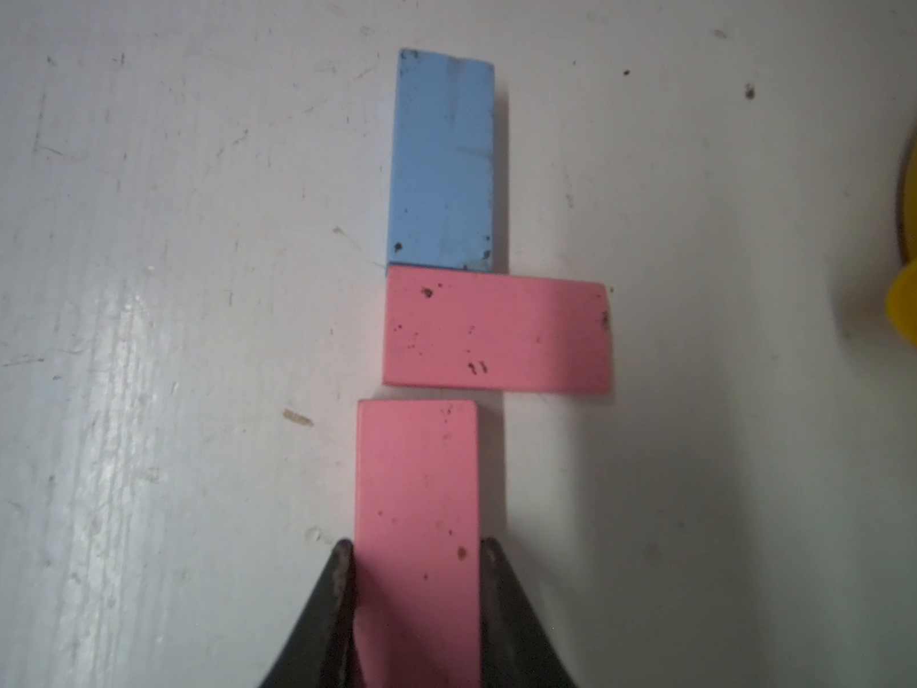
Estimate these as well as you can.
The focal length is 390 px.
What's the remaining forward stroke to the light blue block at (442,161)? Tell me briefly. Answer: Estimated 5.2 centimeters.
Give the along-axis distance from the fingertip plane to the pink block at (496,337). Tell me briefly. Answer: About 2.6 centimeters.
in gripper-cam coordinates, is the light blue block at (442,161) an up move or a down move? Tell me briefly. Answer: Up from the camera's view.
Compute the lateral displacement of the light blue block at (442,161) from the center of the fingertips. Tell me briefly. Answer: Maybe 0.6 centimeters to the right.
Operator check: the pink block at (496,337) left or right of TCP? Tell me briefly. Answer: For the pink block at (496,337), it's right.
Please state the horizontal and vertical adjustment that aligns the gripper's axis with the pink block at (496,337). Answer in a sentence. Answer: Move the gripper 1.9 centimeters to the right and 4.4 centimeters up.
